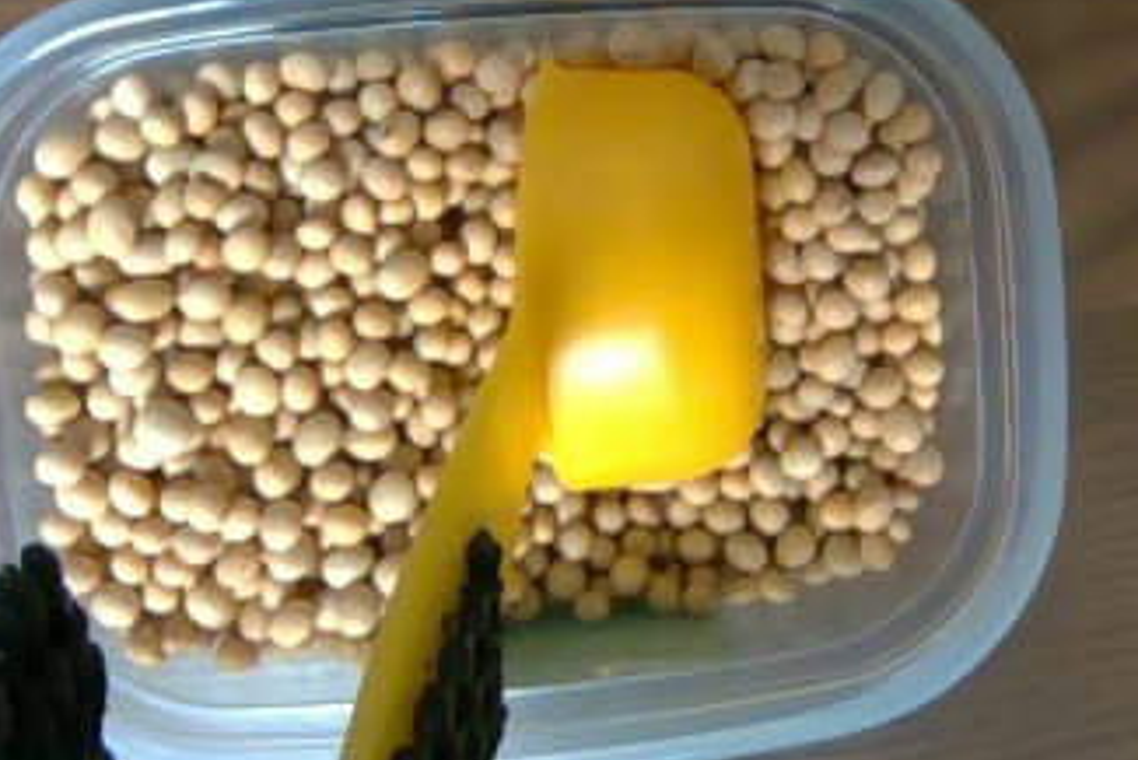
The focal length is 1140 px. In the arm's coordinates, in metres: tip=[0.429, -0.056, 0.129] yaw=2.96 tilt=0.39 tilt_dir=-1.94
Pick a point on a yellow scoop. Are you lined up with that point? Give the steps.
Yellow scoop: pixel (639, 295)
Going straight down, the gripper lands at: (594, 464)
Offset right in the image ≈ 0.006 m
Offset up in the image ≈ 0.024 m
Image right, in the arm's axes = (cos(yaw), sin(yaw)) = (cos(2.96), sin(2.96)) = (-0.984, 0.181)
Image up, in the arm's axes = (-sin(yaw), cos(yaw)) = (-0.181, -0.984)
Move = offset right × image right + offset up × image up = 0.006 × (-0.984, 0.181) + 0.024 × (-0.181, -0.984) = (-0.010, -0.023) m
Goal = tip + move = (0.429, -0.056) + (-0.010, -0.023) = (0.419, -0.079) m
Distance to move = √((-0.010)² + (-0.023)²) = 0.025 m
Lined up (within 0.02 m)? 0.025 ≥ 0.02, so no
